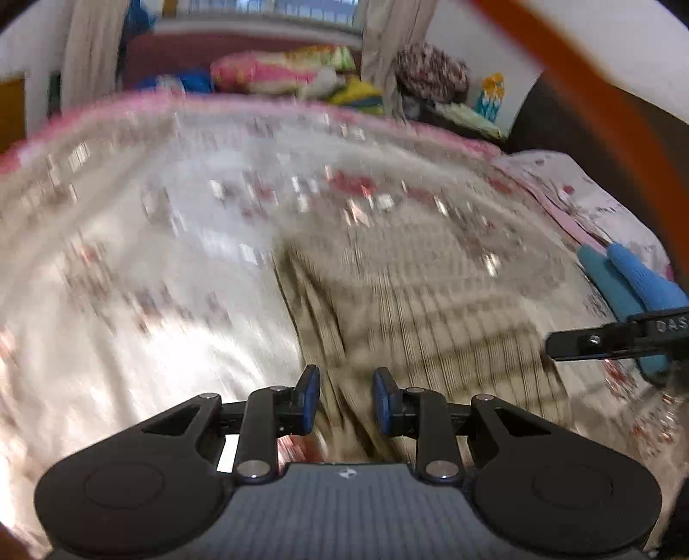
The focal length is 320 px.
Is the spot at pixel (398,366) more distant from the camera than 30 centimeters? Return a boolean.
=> False
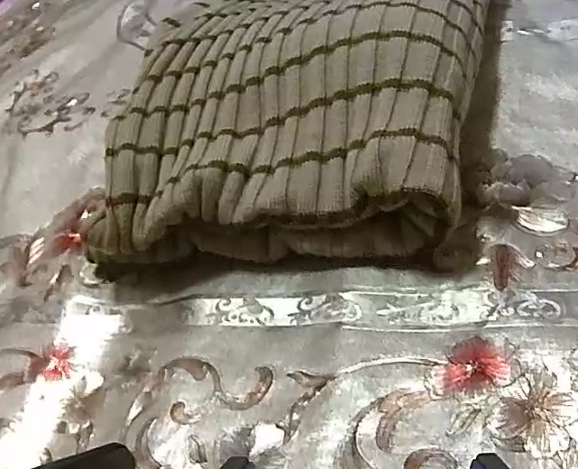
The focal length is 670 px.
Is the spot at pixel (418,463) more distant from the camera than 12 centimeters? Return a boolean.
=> True
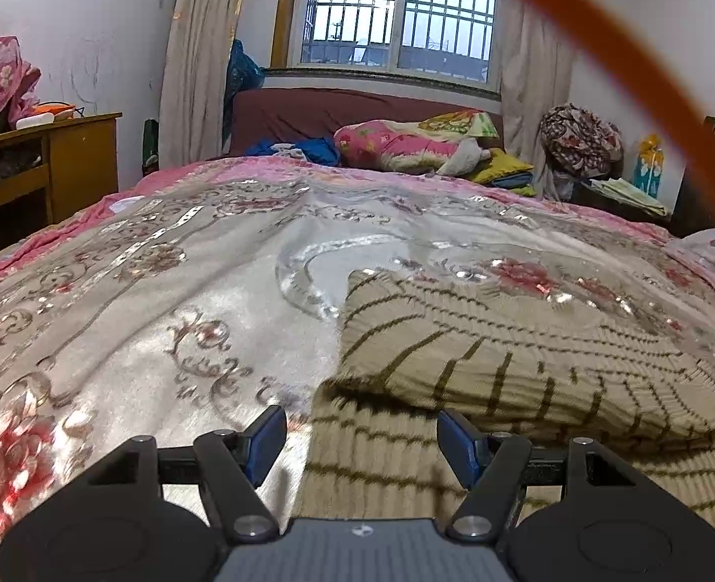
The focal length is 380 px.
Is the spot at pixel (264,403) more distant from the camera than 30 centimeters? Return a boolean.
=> False
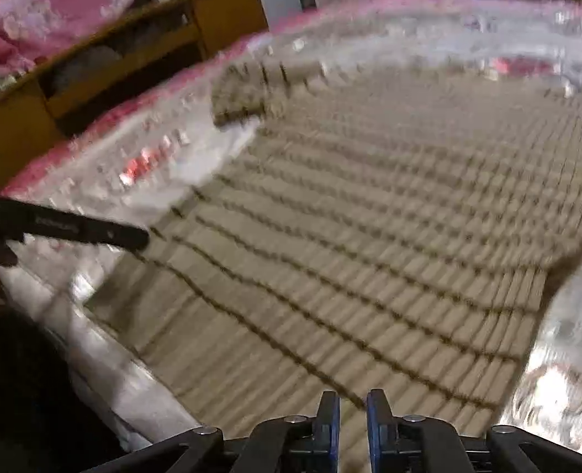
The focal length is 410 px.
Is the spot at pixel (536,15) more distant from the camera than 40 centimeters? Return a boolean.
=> True
